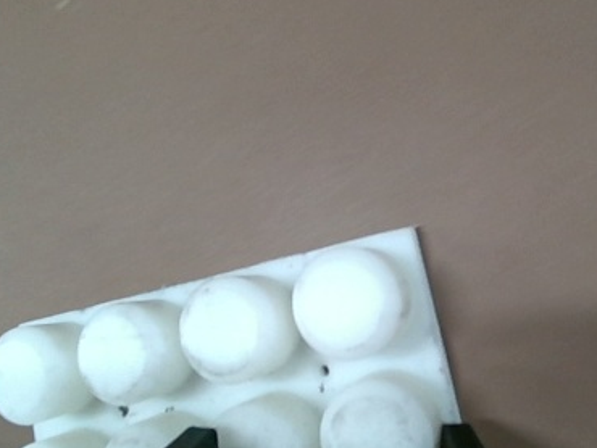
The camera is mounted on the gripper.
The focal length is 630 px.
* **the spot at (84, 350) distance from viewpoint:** 17.1 centimetres
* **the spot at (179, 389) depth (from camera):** 17.5 centimetres
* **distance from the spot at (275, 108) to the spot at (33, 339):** 9.2 centimetres
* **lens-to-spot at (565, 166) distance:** 15.1 centimetres
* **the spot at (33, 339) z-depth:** 17.8 centimetres
